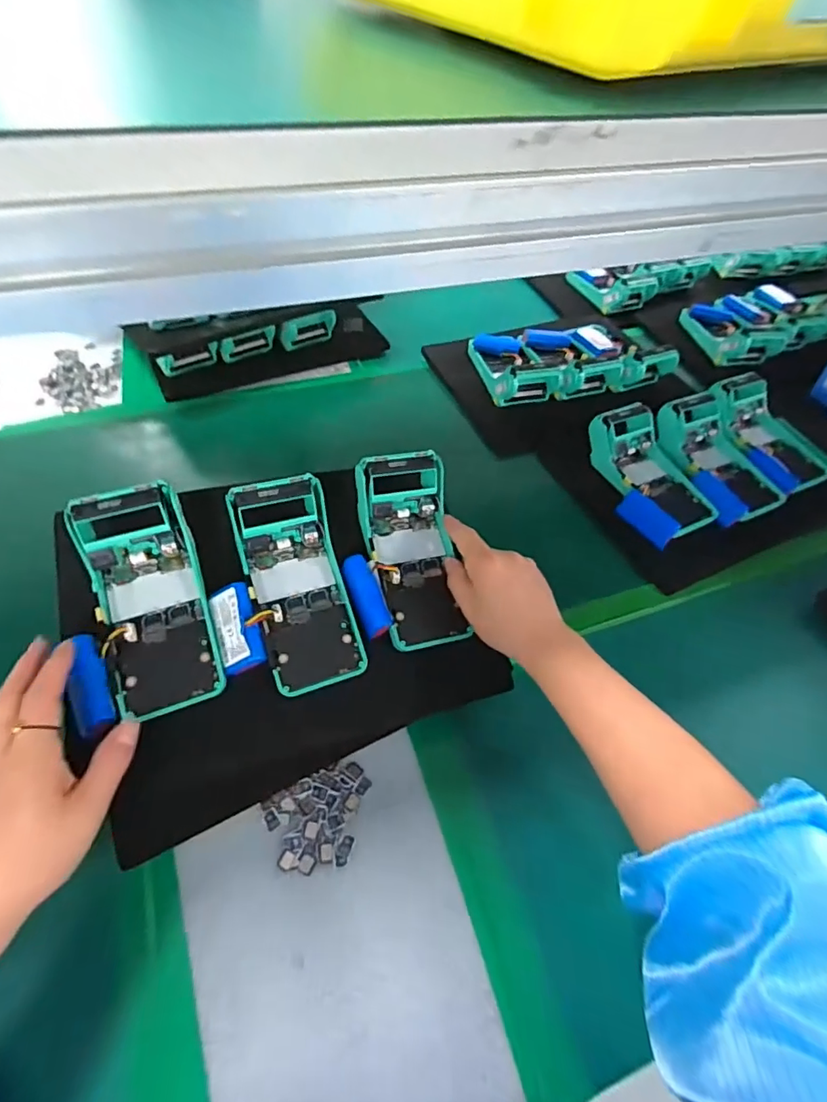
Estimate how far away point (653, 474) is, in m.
0.575
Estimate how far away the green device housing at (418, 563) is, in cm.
46.4
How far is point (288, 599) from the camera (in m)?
0.372
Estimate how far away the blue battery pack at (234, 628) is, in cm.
39.9
